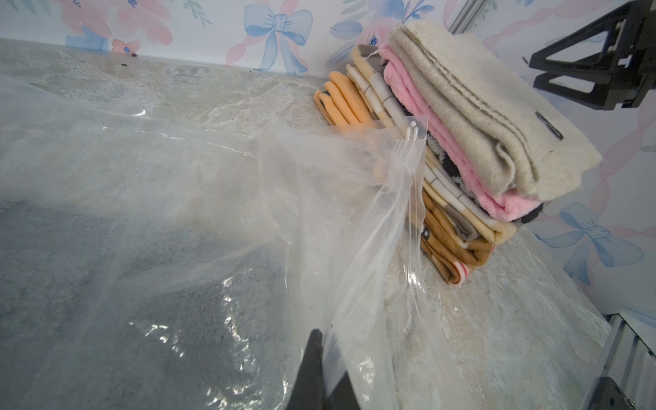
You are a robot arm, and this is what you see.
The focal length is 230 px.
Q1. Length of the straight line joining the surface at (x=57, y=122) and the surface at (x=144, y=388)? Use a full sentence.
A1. The real-world distance between the surface at (x=57, y=122) and the surface at (x=144, y=388) is approximately 11.7 inches.

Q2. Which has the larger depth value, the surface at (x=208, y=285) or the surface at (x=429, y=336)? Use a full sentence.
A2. Seen from the camera, of the surface at (x=208, y=285) and the surface at (x=429, y=336) the further one is the surface at (x=429, y=336).

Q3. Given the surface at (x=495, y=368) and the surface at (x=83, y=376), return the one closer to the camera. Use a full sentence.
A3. Comparing how far the surface at (x=495, y=368) and the surface at (x=83, y=376) are from the camera, the nearer is the surface at (x=83, y=376).

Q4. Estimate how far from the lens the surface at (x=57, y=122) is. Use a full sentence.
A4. Looking through the camera, the surface at (x=57, y=122) is about 10.5 inches away.

